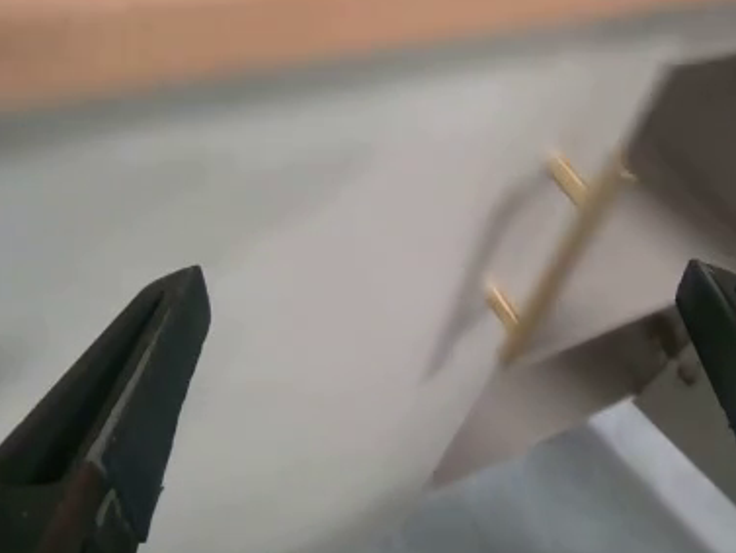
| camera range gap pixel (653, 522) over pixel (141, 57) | 74.5 centimeters |
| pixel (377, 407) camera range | 37.3 centimeters |
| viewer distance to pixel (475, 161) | 22.8 centimeters |
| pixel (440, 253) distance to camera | 26.7 centimeters |
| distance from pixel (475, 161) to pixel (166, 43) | 14.1 centimeters |
